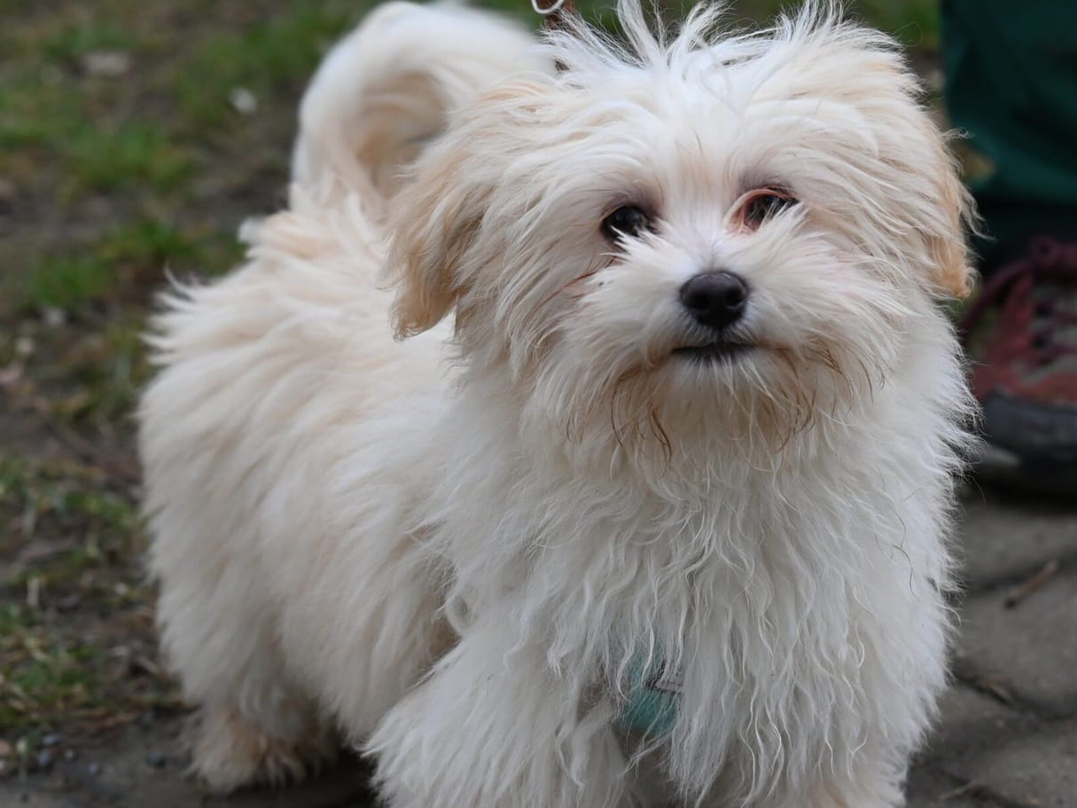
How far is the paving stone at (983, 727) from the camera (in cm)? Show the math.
Opposite edges: (936, 722), (1030, 722)
Actual size ≈ 13.6 cm
Apparent size = 1030 − 936 = 94 px
Focal length ≈ 1970 px
Depth = focal length × actual size ÷ apparent size = 1970 × 13.6 ÷ 94 = 285.0 cm
